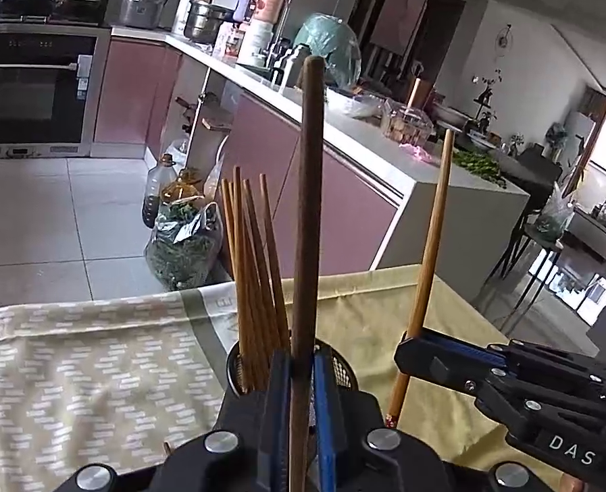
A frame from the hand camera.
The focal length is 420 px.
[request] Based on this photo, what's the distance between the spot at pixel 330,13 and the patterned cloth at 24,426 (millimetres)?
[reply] 2056 mm
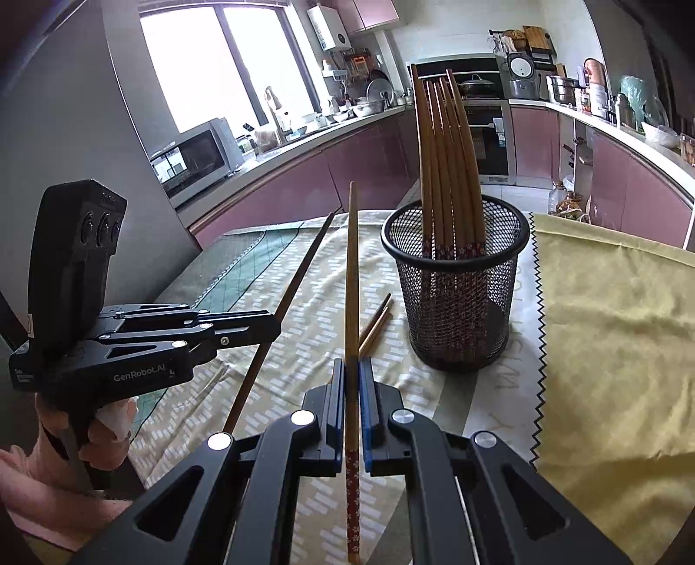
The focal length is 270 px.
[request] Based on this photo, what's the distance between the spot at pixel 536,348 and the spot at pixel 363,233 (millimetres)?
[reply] 264 mm
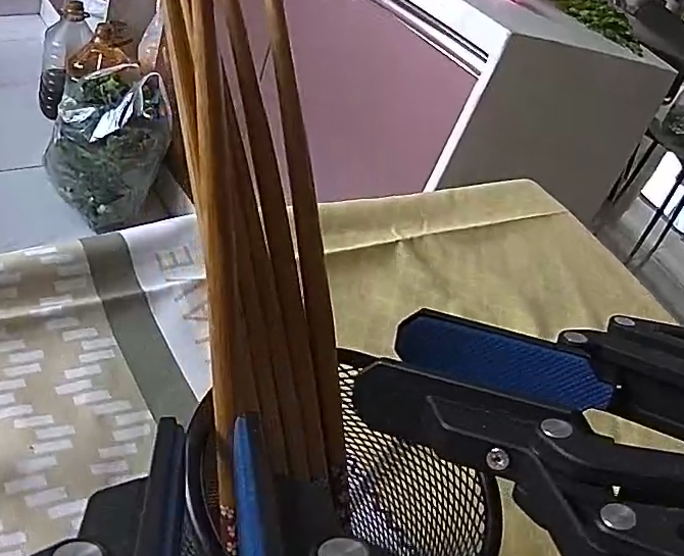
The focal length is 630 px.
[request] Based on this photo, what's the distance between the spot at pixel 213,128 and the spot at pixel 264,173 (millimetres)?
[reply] 21 mm
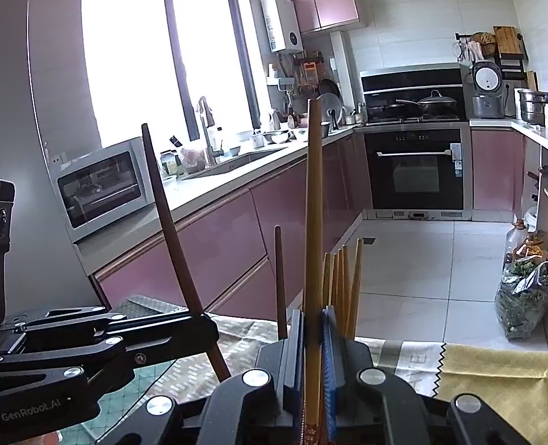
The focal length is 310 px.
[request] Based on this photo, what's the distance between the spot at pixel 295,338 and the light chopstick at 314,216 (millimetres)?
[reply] 45 mm
